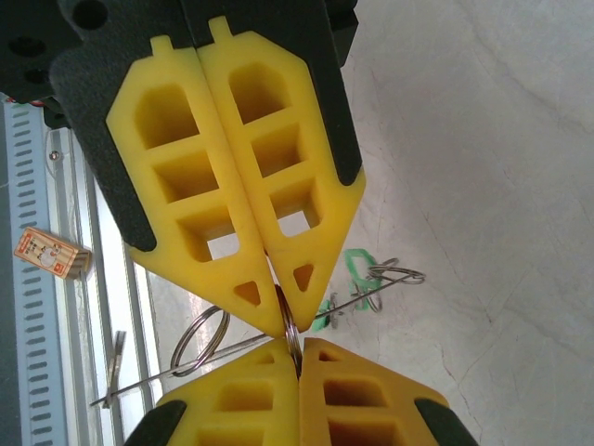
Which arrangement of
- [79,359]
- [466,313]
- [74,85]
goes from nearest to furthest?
[74,85] < [466,313] < [79,359]

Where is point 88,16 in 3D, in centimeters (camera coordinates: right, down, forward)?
(-3.8, -3.9, 6.7)

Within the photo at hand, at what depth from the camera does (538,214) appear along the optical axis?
1.009 ft

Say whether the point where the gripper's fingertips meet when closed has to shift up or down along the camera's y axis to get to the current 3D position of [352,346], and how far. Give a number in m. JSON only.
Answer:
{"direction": "down", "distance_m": 0.066}

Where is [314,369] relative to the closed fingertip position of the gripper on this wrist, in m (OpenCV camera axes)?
(0.003, -0.005, -0.019)

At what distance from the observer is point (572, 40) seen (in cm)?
33.4

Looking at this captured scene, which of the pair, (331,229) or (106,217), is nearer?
(331,229)

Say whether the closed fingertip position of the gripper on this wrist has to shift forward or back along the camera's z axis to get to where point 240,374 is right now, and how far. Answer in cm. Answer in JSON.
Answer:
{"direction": "back", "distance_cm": 2.0}

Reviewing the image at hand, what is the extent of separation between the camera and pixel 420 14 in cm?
35.4

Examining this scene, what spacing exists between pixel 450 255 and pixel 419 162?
0.087 meters

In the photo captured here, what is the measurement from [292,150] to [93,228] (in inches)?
12.92

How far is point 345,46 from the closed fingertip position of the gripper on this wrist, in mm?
99

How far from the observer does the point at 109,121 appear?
0.212ft

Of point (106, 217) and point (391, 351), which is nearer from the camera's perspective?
point (391, 351)

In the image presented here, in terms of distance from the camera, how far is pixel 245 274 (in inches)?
2.98

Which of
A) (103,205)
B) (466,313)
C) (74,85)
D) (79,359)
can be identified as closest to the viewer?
(74,85)

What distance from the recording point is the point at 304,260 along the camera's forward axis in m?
0.078

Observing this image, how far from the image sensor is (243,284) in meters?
0.079

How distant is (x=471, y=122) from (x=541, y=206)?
9.5 cm

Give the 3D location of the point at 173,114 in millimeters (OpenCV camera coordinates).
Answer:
(-23, -21, 71)

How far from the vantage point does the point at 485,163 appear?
320 millimetres

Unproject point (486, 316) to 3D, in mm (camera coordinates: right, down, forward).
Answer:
(159, 75, 296)

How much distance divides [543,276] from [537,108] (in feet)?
0.493

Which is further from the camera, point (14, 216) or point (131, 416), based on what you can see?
point (14, 216)

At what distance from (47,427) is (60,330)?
0.267 ft

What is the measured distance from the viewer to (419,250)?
31.2 centimetres

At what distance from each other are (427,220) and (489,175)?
0.069 metres
